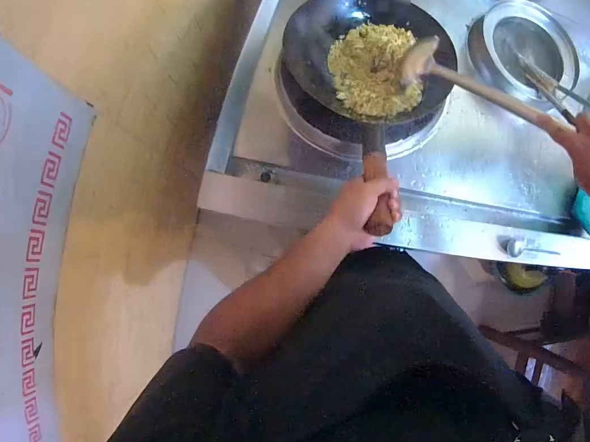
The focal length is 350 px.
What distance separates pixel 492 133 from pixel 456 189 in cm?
16.6

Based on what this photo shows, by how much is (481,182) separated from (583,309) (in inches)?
39.62

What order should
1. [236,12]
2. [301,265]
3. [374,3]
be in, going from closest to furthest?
1. [301,265]
2. [374,3]
3. [236,12]

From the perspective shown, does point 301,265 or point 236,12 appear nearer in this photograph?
point 301,265

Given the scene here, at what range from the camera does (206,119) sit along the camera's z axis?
1239 millimetres

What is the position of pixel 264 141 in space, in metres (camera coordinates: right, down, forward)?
(-0.069, -0.171, 0.750)

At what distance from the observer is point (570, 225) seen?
69.3cm

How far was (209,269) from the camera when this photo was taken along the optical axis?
45.41 inches

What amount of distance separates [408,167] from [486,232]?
0.23 m

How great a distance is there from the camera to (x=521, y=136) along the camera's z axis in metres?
0.69

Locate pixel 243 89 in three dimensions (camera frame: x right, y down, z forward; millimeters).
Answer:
(-123, -289, 747)

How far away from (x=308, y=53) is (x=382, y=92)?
165 mm

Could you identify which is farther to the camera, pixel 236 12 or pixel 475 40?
pixel 236 12

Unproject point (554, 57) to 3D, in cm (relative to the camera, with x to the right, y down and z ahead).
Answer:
(68.4, -42.5, 67.3)

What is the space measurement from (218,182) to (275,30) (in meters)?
0.39

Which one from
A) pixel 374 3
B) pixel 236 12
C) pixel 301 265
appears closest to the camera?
pixel 301 265

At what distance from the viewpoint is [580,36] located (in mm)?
700

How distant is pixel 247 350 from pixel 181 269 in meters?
1.02

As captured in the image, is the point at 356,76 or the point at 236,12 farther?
the point at 236,12

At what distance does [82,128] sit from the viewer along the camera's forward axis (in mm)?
589

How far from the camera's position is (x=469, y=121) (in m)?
0.71

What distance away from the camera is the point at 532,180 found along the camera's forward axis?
27.15 inches

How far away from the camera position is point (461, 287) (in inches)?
55.13
